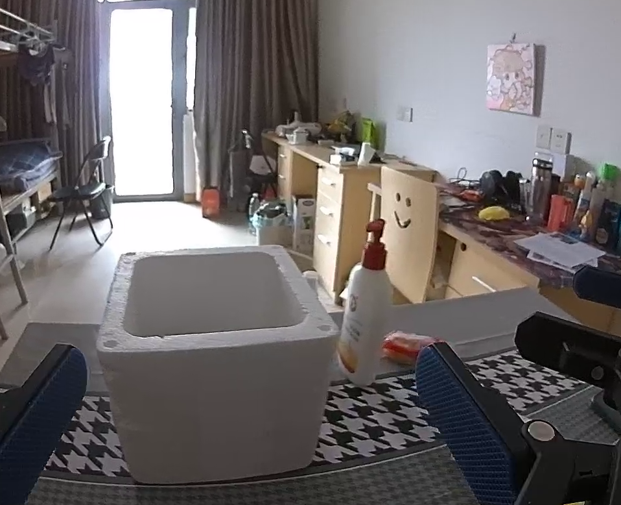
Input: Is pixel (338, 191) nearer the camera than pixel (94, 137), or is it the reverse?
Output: pixel (338, 191)
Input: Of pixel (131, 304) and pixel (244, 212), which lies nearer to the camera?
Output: pixel (131, 304)
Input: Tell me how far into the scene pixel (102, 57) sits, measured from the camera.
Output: roughly 2.87 meters
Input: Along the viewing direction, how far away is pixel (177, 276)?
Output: roughly 0.38 meters
